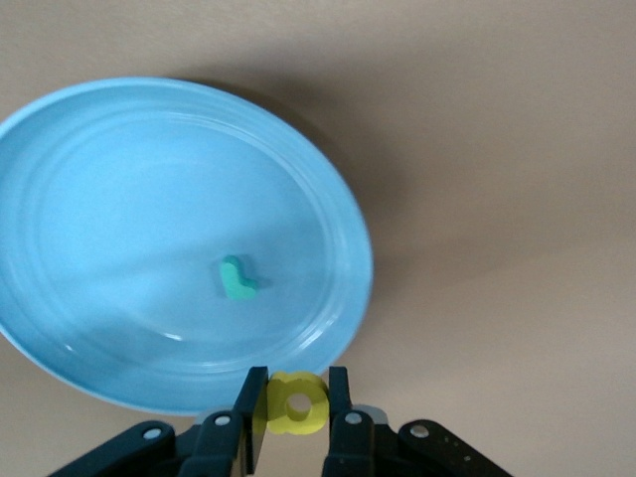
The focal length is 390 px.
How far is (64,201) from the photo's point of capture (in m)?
0.185

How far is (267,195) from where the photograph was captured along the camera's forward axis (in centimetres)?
19.4

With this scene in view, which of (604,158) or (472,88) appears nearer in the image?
(472,88)

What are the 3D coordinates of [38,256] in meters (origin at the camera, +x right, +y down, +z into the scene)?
(-0.142, 0.007, 0.191)

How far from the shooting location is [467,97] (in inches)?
7.37

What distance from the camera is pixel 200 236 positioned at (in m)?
0.202

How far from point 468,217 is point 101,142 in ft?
0.627

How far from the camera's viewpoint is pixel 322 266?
215 millimetres

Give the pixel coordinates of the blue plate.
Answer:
[119,160]

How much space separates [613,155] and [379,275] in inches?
5.70

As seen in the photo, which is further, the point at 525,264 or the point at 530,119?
the point at 525,264

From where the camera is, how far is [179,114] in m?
0.170

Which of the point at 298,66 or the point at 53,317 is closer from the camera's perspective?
the point at 298,66

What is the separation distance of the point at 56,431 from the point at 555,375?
359 millimetres

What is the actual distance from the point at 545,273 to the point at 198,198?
214 mm

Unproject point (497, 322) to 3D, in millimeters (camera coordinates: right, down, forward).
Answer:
(118, 53, 257)

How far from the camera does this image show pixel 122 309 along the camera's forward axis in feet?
0.712

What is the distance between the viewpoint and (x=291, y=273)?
0.714ft
